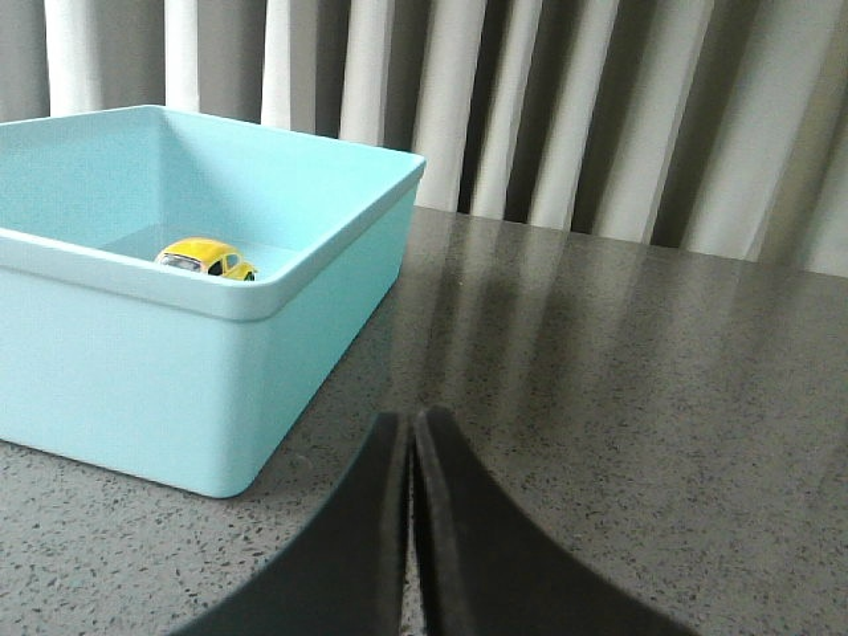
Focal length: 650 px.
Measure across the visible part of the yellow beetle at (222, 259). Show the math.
Physical size: about 6.1 cm
Endpoints: (166, 247), (253, 266)
Size in pixels = sqrt((253 - 166)^2 + (266 - 247)^2) = 89 px
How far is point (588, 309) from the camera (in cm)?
54.5
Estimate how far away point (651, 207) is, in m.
0.752
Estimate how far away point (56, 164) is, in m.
0.442
